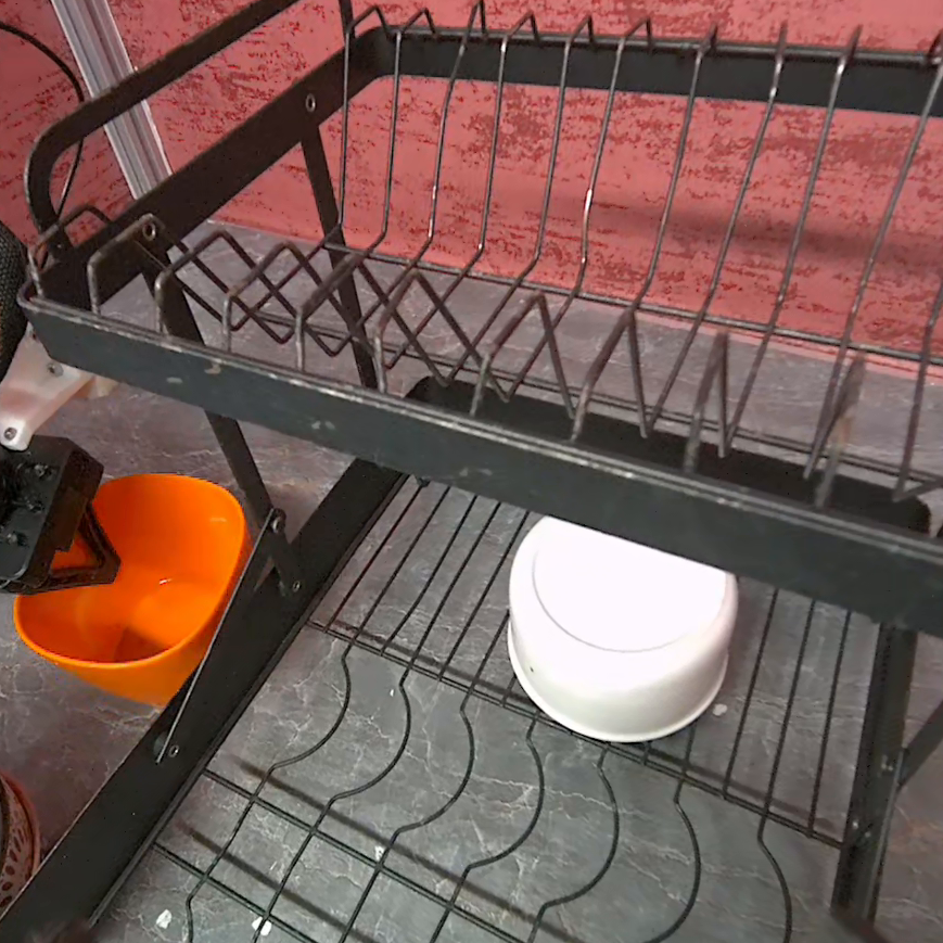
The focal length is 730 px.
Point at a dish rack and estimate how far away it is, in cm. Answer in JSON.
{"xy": [450, 931], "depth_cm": 30.6}
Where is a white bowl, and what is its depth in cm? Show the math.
Position in the image: (624, 620)
Opposite edges: (509, 608), (725, 674)
Size in the image = sqrt((725 - 509)**2 + (674 - 608)**2) = 226 px
Actual size ~ 9.8 cm
Distance = focal length * actual size / size in the image = 730 * 9.8 / 226 = 31.7 cm
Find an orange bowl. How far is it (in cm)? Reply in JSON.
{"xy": [125, 633], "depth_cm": 42.3}
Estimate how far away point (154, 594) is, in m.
0.437
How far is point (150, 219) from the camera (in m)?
0.229
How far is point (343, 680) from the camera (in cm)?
38.1
